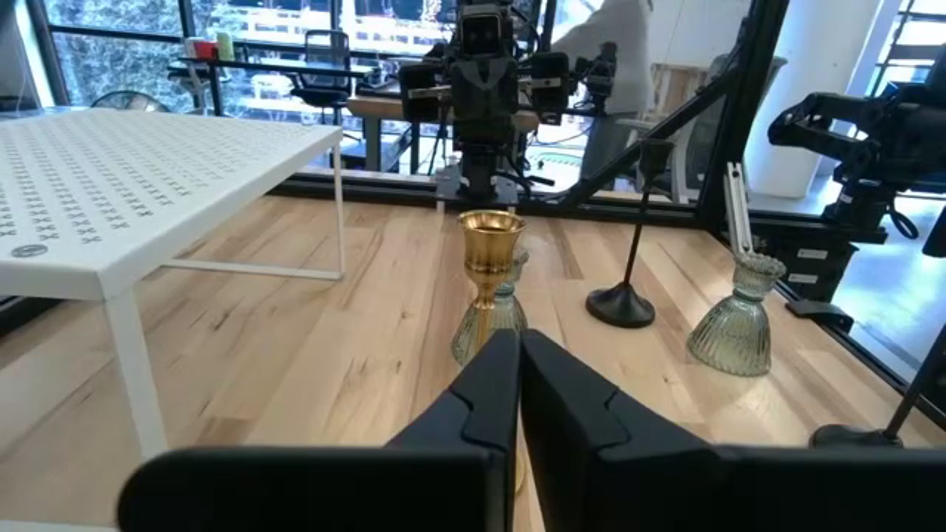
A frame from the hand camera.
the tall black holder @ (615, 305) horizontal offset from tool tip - 13cm right
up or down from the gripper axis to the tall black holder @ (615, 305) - down
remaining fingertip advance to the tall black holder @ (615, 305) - 35cm
